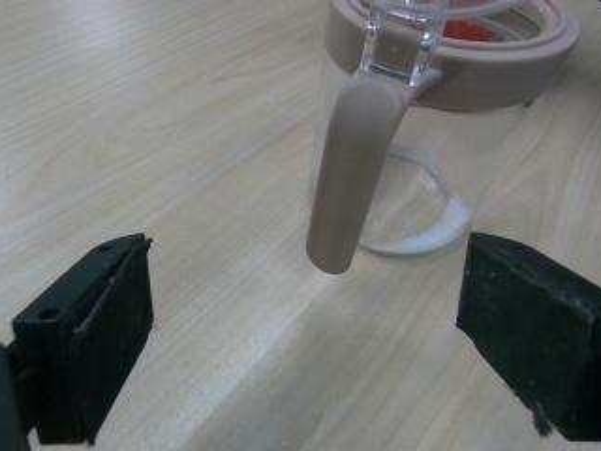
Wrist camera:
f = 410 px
> Compute the depth of point (53, 303) in camera coordinates. Measure in metres. Use a full sentence.
Along the camera's viewing axis, point (53, 303) is 0.065 m out.
> Is the jar at (440, 123) farther from the camera than point (350, 301), or is it the other way around? Use a full sentence.
Comparing how far the jar at (440, 123) and point (350, 301) are from the camera, the farther is point (350, 301).
> Less than 0.06 m from the camera: is that where point (258, 365) is?
No
> Is point (19, 205) nearer to the camera than point (263, 393), or the other way round? Use a full sentence.
Comparing how far point (263, 393) and point (19, 205) are from the camera, the nearer is point (263, 393).
> Is point (49, 158) or is point (590, 412) the farther one from the camera? Use a full sentence.
Of the two, point (49, 158) and point (590, 412), the farther is point (49, 158).
> Measure how far point (53, 303) and the jar at (440, 123) are from each other. Measure in metres. Use a full sentence.
The straight-line distance between point (53, 303) and the jar at (440, 123) is 0.120 m.
